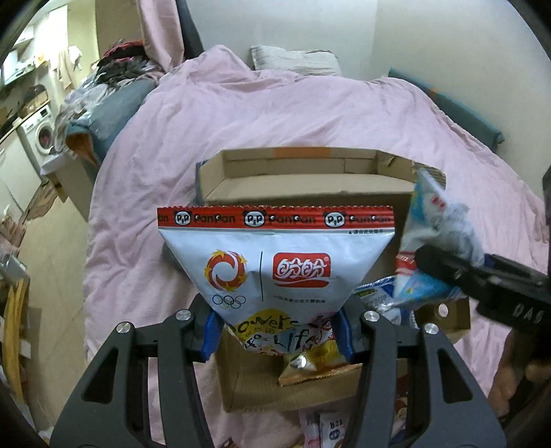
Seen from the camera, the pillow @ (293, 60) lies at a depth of 110.7 centimetres.
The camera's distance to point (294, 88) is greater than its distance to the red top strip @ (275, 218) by 69.2 centimetres.
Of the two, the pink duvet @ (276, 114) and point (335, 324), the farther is the pink duvet @ (276, 114).
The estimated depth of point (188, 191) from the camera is 38.7 centimetres.
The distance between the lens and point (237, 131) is 51.7 centimetres.
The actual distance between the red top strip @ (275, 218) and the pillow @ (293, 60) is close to 148.2 centimetres.
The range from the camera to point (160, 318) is 22.7 centimetres.
